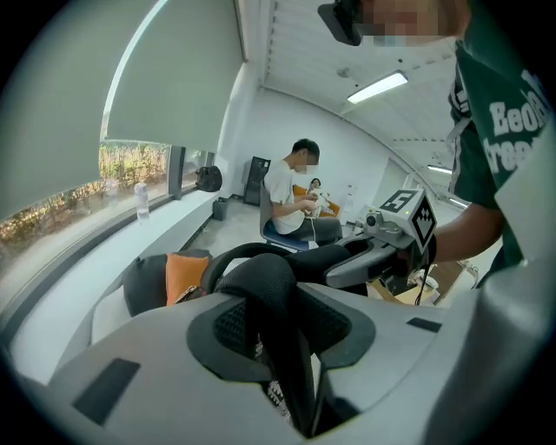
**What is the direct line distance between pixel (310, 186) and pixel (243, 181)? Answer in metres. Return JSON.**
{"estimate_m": 1.85}

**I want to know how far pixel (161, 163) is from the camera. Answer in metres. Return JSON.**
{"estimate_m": 1.01}

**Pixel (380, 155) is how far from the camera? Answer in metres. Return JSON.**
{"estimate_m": 3.56}

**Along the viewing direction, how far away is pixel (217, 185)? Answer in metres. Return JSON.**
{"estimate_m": 2.03}

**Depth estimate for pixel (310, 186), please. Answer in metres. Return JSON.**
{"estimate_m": 3.54}

